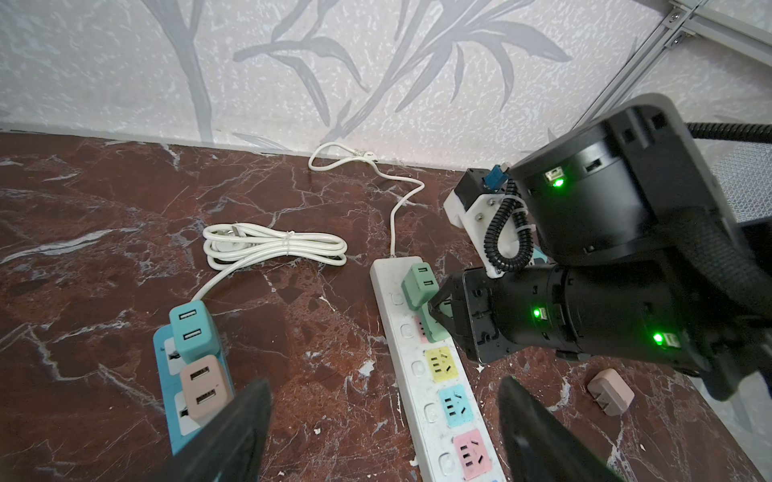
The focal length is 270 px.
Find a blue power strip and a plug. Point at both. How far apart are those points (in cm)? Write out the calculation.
Blue power strip: at (183, 427), depth ~ 22.7 cm
Plug: at (194, 330), depth ~ 23.0 cm
Difference in the image plane ~ 7.6 cm
Depth difference = 23.0 - 22.7 = 0.3 cm
Total distance = sqrt(difference in the image plane**2 + depth difference**2) = sqrt(7.6**2 + 0.3**2) = 7.6 cm
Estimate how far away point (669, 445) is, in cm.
38.3
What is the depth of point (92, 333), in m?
0.271
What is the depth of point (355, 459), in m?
0.273
